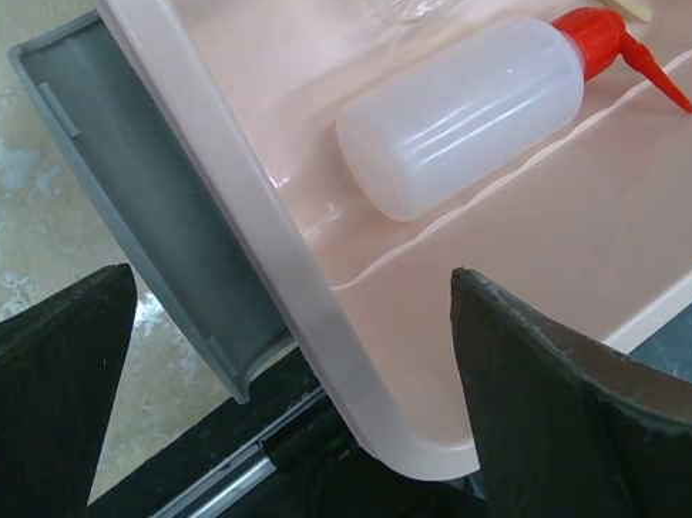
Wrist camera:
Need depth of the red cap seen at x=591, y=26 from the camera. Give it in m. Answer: About 0.29 metres.
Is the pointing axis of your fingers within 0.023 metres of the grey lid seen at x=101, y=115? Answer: Nope.
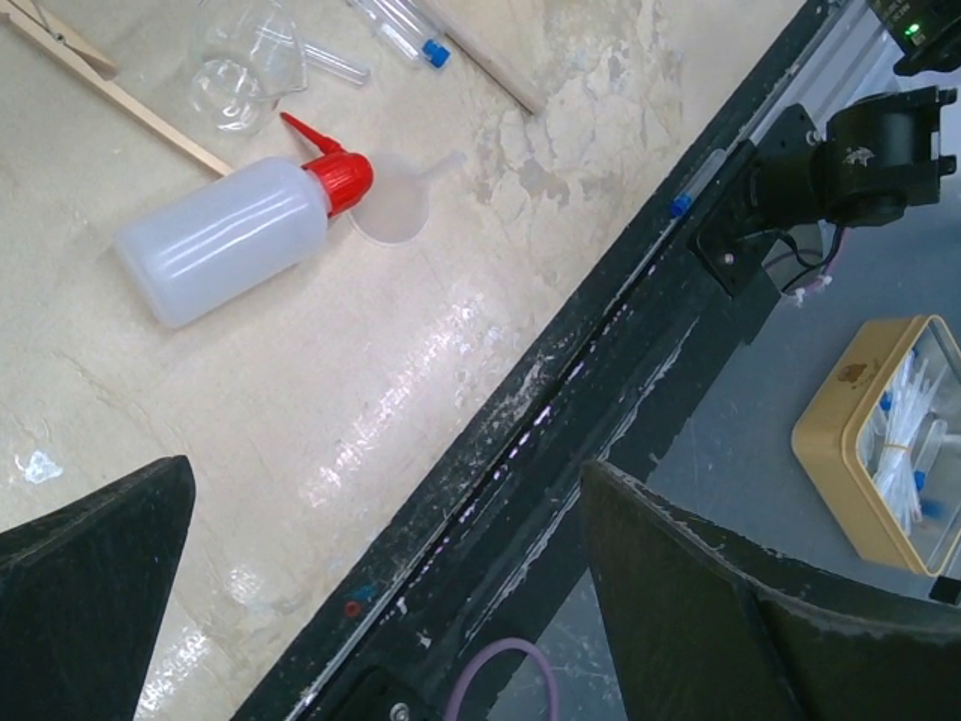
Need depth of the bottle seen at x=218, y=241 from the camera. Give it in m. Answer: About 0.33 metres.
